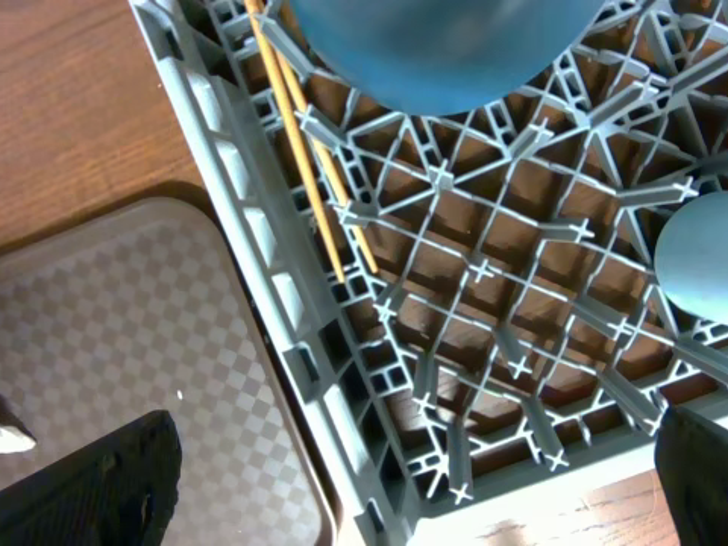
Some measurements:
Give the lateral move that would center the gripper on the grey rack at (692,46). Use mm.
176 mm right.
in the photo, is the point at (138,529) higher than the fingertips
No.
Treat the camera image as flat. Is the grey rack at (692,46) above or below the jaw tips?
Above.
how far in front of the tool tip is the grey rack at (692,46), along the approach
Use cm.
26.4 cm.
